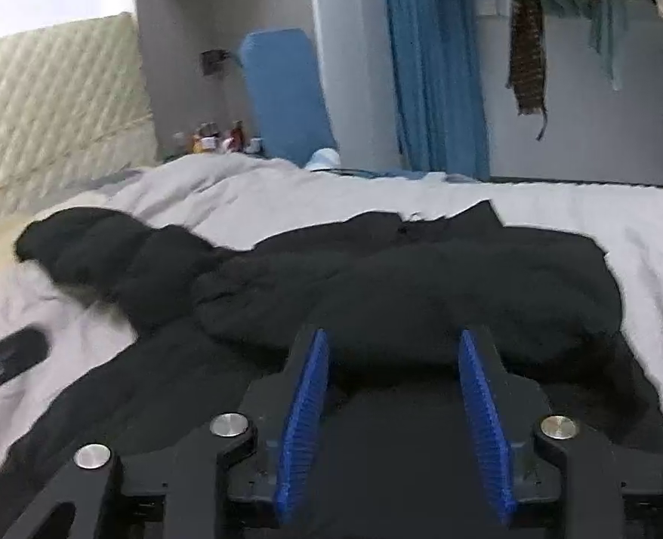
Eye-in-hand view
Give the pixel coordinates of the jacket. column 414, row 289
